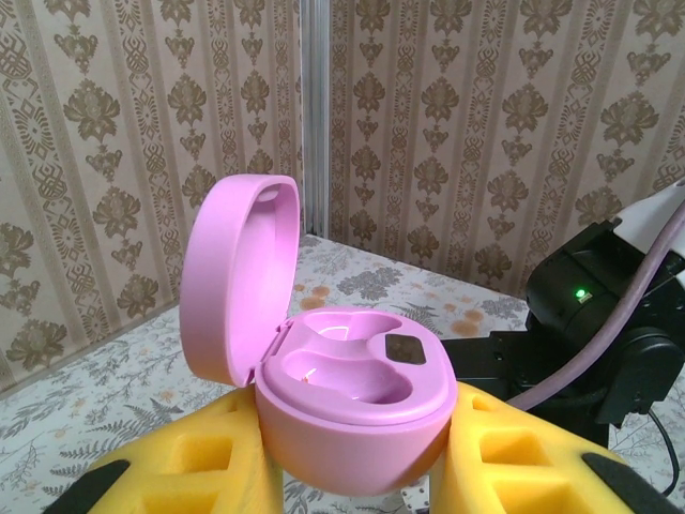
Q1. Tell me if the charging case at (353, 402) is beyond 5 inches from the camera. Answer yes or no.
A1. no

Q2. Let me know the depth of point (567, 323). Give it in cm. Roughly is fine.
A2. 23 centimetres

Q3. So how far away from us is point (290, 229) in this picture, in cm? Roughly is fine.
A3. 11 centimetres

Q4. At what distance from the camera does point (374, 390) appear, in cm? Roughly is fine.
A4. 8 centimetres

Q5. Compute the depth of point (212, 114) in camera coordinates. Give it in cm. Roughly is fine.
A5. 66 centimetres

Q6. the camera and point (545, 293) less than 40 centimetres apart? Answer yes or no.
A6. yes

